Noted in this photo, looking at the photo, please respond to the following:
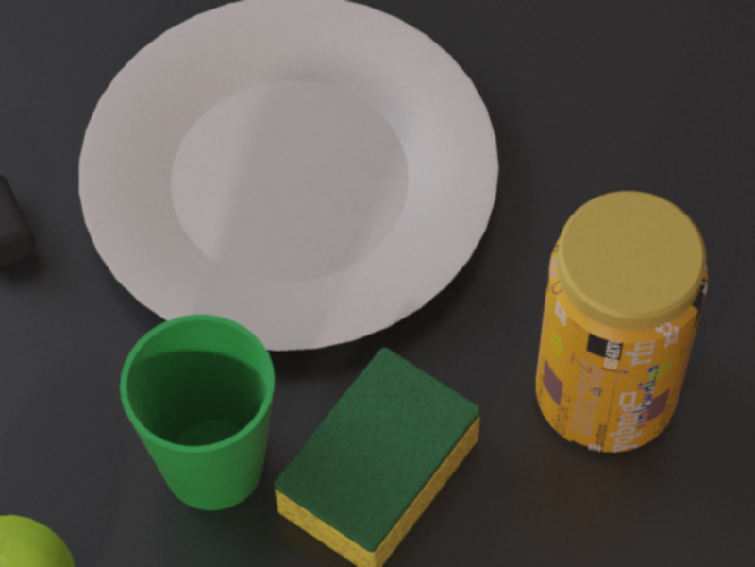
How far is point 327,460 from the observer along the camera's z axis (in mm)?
1024

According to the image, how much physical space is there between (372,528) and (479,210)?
0.20 m

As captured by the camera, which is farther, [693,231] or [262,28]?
[262,28]

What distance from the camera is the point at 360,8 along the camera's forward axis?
46.47 inches

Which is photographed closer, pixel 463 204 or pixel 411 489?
pixel 411 489

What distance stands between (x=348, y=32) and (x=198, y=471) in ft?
1.01

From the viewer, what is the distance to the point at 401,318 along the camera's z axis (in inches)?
43.44

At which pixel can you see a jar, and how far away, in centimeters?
(619,319), 94.1 centimeters

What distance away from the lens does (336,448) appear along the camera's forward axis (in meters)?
1.03

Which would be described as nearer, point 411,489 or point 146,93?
point 411,489

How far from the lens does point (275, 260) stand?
111.7 centimetres

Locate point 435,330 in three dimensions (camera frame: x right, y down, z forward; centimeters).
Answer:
(3.1, 2.5, 110.0)

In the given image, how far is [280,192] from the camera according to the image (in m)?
1.14

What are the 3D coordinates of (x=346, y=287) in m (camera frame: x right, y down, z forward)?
(-0.016, 0.002, 1.103)

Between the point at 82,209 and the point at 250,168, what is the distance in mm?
95

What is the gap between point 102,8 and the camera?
1.21 metres

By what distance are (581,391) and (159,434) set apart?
0.21m

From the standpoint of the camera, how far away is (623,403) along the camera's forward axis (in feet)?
3.31

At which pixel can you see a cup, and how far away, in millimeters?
(202,405), 1058 millimeters
